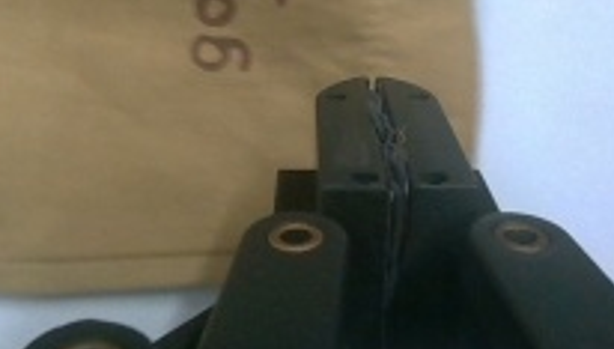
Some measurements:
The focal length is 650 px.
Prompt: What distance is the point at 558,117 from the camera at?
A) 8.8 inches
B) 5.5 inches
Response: B

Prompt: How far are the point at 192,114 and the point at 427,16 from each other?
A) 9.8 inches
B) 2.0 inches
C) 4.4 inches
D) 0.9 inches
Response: B

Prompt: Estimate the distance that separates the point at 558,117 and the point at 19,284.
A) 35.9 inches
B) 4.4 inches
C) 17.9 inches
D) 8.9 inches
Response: B

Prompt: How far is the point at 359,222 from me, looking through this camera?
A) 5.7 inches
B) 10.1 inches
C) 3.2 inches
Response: C

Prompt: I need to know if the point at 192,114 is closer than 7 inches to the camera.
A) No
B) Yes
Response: B

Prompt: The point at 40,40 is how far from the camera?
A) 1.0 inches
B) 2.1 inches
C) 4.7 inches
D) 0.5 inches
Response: C

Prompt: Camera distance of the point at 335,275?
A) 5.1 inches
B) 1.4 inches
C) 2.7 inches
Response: C

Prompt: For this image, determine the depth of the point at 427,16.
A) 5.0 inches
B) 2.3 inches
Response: A

